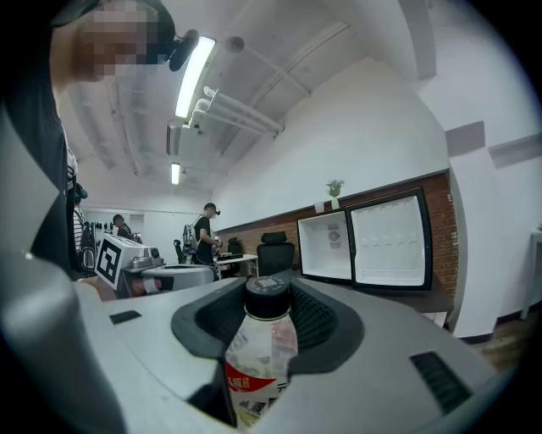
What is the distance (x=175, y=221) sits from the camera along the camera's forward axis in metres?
3.862

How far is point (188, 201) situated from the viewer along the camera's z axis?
13.890ft

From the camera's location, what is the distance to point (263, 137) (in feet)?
7.870

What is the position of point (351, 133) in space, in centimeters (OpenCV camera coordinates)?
(88.0, -89.3, 112.8)

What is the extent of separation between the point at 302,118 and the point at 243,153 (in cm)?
176.6

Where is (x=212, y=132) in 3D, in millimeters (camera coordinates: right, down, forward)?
(-1232, -1753, 2316)

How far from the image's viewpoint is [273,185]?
209.6cm

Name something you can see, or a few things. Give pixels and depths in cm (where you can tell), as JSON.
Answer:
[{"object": "drink", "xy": [256, 348]}, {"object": "open fridge", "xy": [326, 247], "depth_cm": 102.9}]

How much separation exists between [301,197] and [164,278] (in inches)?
65.10

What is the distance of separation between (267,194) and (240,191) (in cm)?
106.1

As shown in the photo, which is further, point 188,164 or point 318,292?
point 188,164

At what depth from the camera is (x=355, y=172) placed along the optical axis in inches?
44.52

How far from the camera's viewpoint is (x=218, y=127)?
2211mm

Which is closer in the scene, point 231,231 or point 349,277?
point 349,277

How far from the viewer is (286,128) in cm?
190.9

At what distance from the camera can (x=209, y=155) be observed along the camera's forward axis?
2981mm

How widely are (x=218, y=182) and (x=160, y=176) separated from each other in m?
2.199

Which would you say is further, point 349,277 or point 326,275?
point 326,275
